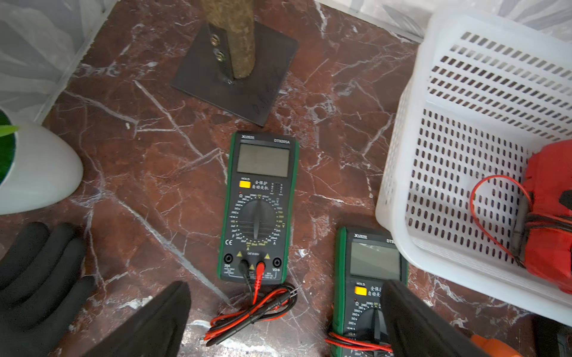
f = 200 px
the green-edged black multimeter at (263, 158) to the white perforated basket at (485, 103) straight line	32.5 cm
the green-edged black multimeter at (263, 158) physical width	7.8 cm
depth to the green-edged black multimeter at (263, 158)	25.1 cm
